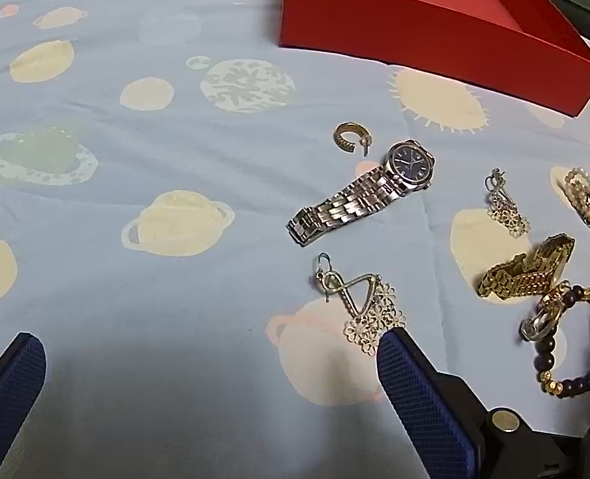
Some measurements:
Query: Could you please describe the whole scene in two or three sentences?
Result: Several pieces of jewellery, including a silver watch with a dark face, dangling earrings and a beaded strand, lie on a light blue cloth printed with planets and suns. Part of a red box is visible at the top right. Two dark gripper fingers reach in from the lower edges of the photo.
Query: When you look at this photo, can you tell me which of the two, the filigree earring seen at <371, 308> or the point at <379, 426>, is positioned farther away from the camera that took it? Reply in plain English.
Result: Measured from the camera, the farther of the filigree earring seen at <371, 308> and the point at <379, 426> is the filigree earring seen at <371, 308>.
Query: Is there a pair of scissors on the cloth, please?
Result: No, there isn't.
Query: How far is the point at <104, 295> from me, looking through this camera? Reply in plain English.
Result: From the lens, the point at <104, 295> is about 141 millimetres away.
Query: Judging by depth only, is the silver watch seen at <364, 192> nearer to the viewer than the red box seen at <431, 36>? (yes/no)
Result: yes
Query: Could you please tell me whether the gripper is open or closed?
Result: The gripper is open.
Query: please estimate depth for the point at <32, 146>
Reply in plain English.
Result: The point at <32, 146> appears at a camera distance of 172 millimetres.
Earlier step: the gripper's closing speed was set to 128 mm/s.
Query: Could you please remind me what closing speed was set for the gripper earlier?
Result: 128 mm/s
